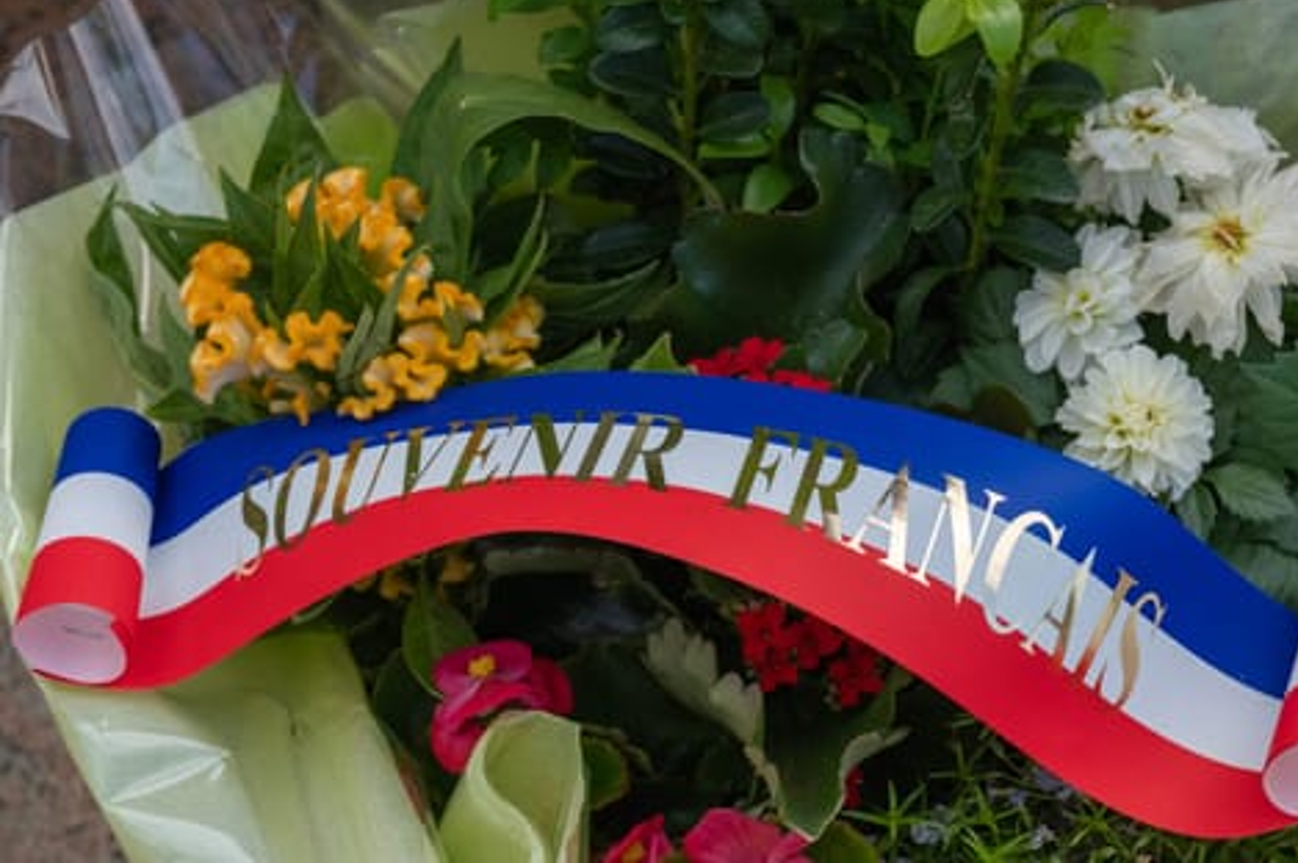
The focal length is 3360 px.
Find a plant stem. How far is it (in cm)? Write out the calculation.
Position in the image: (994, 156)
Edge pixels: (970, 275), (1025, 15)
Apparent size = √((1025 - 970)² + (275 - 15)²) = 266 px
True size ≈ 10.2 cm
Distance = focal length · true size / apparent size = 3360 · 10.2 / 266 = 128.8 cm
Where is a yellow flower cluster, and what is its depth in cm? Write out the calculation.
Position in the image: (319, 341)
Edge pixels: (186, 319), (543, 311)
Apparent size = √((543 - 186)² + (319 - 311)²) = 357 px
True size ≈ 13.1 cm
Distance = focal length · true size / apparent size = 3360 · 13.1 / 357 = 123.3 cm
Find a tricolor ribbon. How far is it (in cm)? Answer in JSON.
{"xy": [790, 529], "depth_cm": 116.1}
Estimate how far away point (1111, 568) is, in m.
1.163
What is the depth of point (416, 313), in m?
1.230
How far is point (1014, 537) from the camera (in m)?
1.157
